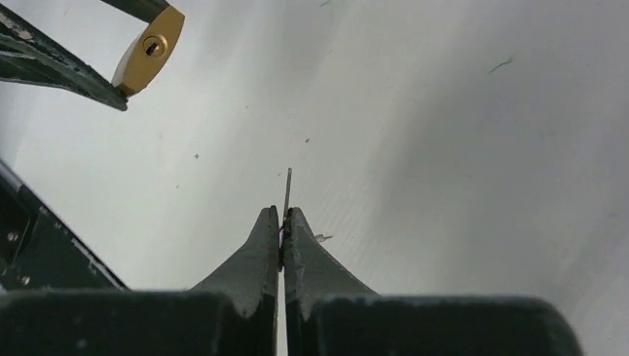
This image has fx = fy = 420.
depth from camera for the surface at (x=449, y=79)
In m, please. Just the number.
0.282
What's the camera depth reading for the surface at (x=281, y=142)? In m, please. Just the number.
0.332
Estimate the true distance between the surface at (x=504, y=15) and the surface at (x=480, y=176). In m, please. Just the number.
0.103
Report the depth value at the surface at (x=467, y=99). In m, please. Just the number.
0.276
